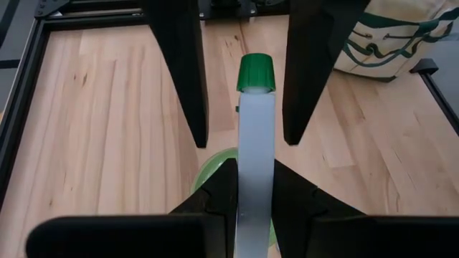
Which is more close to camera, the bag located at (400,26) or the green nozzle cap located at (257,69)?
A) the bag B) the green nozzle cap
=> B) the green nozzle cap
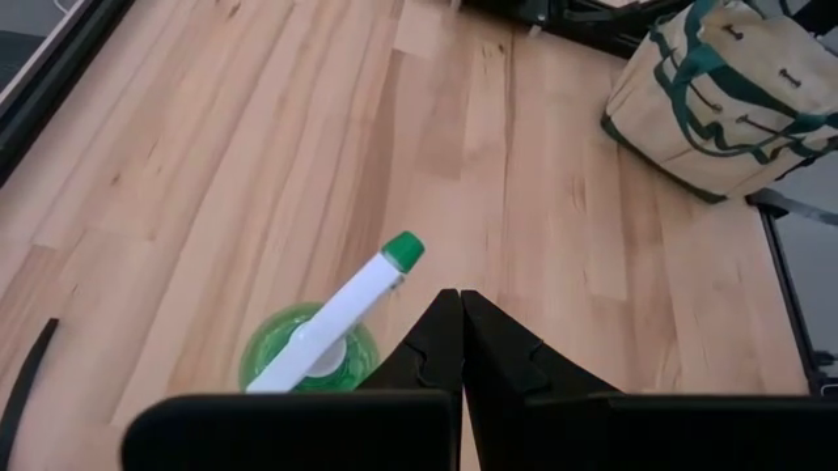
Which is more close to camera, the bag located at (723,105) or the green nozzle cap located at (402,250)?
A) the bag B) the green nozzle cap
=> B) the green nozzle cap
